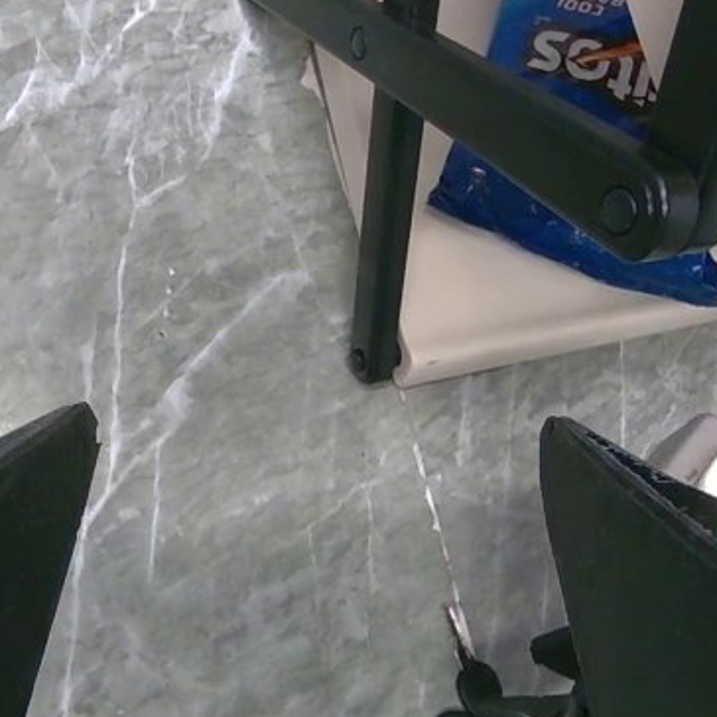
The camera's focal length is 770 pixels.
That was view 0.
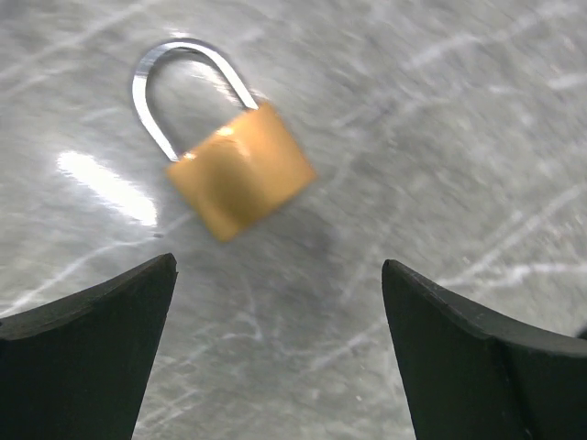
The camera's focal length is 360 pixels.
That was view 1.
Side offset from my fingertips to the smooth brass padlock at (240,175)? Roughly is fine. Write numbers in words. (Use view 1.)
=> Two centimetres to the left
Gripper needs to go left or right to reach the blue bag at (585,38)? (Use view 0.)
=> Right
